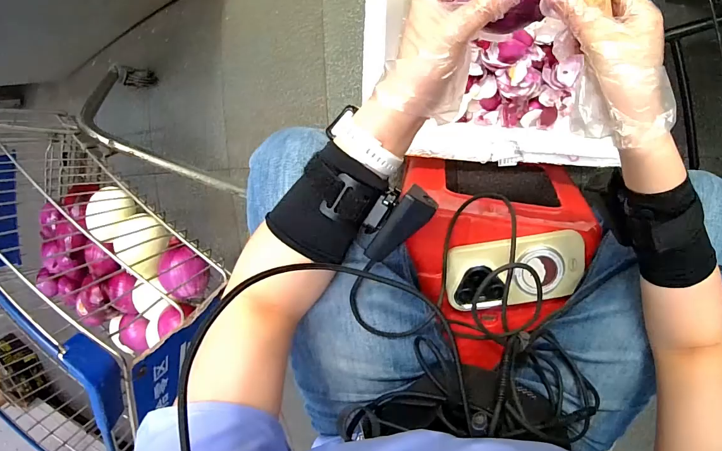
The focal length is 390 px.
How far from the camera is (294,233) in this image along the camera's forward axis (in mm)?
309

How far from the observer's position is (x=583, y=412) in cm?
28.2

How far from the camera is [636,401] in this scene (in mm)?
317

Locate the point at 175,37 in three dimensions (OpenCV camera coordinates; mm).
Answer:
(-579, -545, 975)

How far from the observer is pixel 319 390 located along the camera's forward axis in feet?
1.38

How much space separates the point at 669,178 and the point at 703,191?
0.440 ft

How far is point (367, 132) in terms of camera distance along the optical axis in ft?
0.90

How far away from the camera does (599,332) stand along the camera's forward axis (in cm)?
33.6

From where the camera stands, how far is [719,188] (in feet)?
0.83

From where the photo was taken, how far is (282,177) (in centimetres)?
35.3

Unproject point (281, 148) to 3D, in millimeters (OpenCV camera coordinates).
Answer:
(-76, -71, 357)

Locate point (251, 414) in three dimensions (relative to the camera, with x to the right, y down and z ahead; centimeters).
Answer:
(-7.9, 13.3, 24.2)

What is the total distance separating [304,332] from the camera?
15.52 inches
